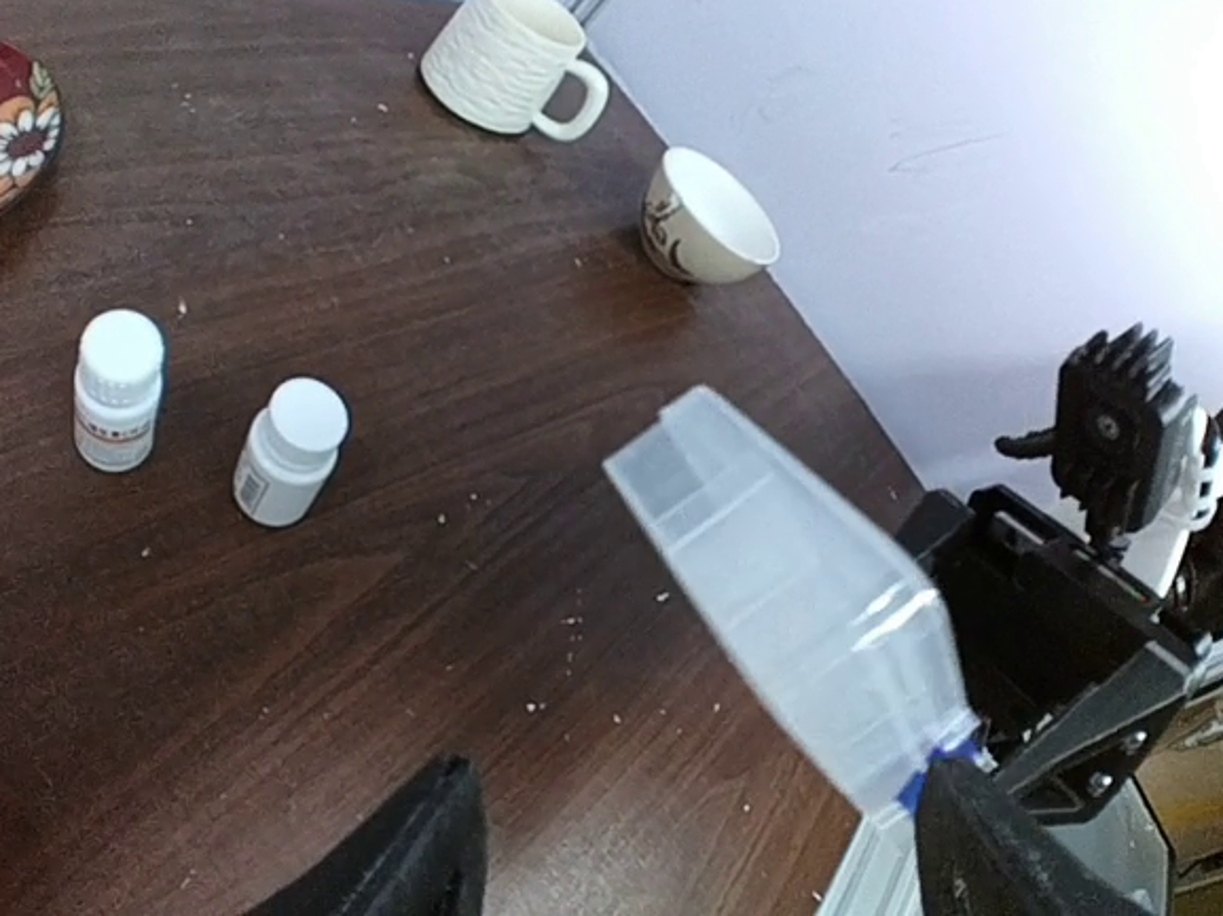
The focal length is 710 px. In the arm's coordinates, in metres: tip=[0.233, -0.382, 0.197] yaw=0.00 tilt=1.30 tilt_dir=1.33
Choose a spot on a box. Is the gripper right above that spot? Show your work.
Box: at (794, 610)
Where the gripper would land: (355, 872)
Offset right in the picture ≈ -0.007 m, ignoring height (the point only appears right of the landing spot because of the viewpoint)
Offset up in the picture ≈ 0.018 m
Picture right, in the arm's axes = (cos(yaw), sin(yaw)) = (cos(0.00), sin(0.00)) = (1.000, 0.000)
Picture up, in the arm's axes = (-sin(yaw), cos(yaw)) = (0.000, 1.000)
Move = offset right * picture right + offset up * picture up = -0.007 * (1.000, 0.000) + 0.018 * (0.000, 1.000) = (-0.007, 0.018) m
New position = tip + move = (0.233, -0.382) + (-0.007, 0.018) = (0.226, -0.364) m
Length of the move = sqrt((-0.007)^2 + 0.018^2) = 0.019 m
Lined up (within 0.02 m)? 0.019 < 0.02, so yes
